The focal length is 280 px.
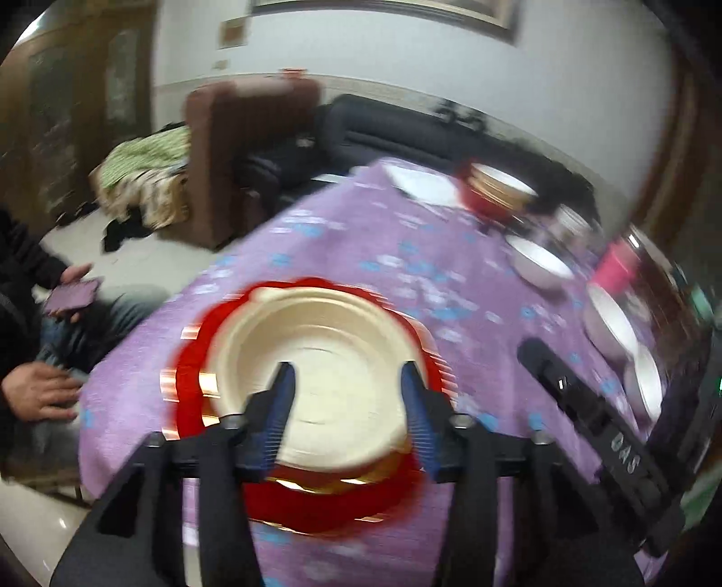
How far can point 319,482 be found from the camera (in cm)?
13.5

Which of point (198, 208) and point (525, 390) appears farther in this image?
point (198, 208)

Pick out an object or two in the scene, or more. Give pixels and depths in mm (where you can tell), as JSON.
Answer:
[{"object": "gold-rimmed red plate", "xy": [189, 379], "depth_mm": 155}, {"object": "cream plate", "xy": [315, 361]}]

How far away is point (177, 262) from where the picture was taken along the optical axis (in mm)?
1347

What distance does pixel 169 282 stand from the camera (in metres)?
1.237

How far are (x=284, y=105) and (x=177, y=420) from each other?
1.604m

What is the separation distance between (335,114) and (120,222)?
1585mm

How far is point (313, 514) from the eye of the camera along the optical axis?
12.4cm

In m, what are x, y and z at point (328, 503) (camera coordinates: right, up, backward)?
(-0.011, -0.121, -0.130)

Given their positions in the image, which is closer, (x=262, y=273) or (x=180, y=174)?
(x=262, y=273)

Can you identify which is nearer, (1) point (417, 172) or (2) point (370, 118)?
(1) point (417, 172)

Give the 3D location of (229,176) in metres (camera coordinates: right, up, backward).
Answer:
(-0.585, 0.595, -1.213)

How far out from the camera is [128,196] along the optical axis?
52.79 inches

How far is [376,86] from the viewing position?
1.407 m

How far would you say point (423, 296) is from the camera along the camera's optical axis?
323 millimetres

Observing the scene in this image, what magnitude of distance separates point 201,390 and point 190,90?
116.67 inches

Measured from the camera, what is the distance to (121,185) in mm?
1313

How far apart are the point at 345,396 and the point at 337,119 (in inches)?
65.03
